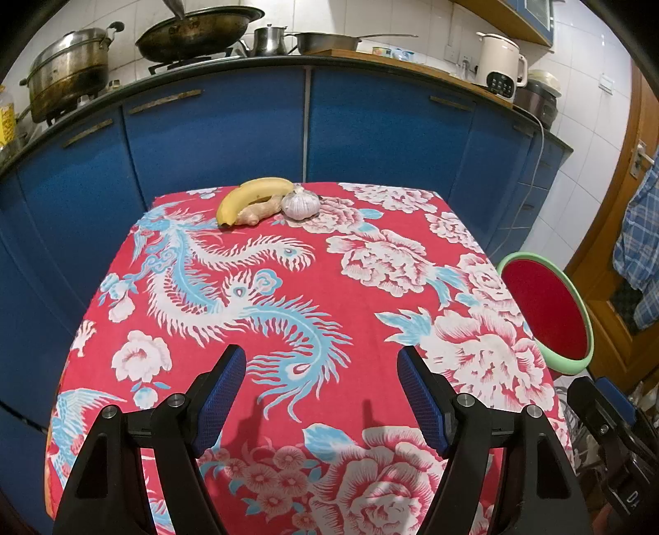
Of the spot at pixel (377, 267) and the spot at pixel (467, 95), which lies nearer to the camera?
the spot at pixel (377, 267)
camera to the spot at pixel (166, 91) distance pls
30.7 centimeters
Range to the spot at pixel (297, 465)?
14.7 centimeters
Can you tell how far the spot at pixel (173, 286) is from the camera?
25.7 centimeters
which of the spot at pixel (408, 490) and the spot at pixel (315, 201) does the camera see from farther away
the spot at pixel (315, 201)
